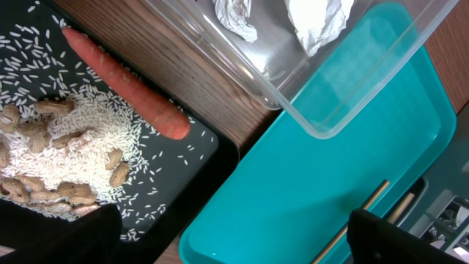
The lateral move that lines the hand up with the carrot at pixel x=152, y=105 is 0.073 m left.
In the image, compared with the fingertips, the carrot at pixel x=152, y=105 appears higher.
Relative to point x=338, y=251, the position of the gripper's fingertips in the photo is higher.
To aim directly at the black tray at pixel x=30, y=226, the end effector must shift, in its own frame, down.
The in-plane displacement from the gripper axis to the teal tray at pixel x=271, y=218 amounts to 0.052 m right and 0.189 m down.
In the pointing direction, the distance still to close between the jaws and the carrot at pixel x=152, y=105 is 0.129 m.
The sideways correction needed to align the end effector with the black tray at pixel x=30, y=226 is 0.197 m left.
